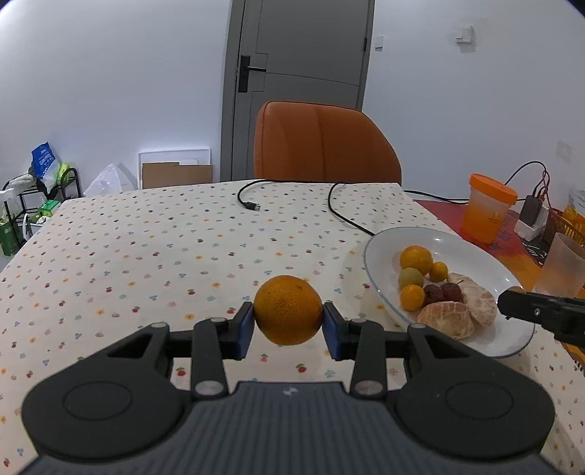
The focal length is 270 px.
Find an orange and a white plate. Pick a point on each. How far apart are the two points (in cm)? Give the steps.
Orange: pixel (287, 306), depth ≈ 13.0 cm
White plate: pixel (504, 338), depth ≈ 19.1 cm
Offset across the image ≈ 21.8 cm
Depth offset = 19.1 - 13.0 = 6.1 cm
Straight-line distance = sqrt(offset across the image^2 + depth offset^2) = sqrt(21.8^2 + 6.1^2) = 22.6 cm
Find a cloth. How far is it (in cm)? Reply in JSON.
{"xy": [116, 264], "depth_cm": 26.0}
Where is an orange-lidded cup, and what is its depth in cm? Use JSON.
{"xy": [492, 198], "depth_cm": 36.6}
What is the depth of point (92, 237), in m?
0.299
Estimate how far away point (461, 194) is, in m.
0.941
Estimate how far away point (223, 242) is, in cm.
31.8
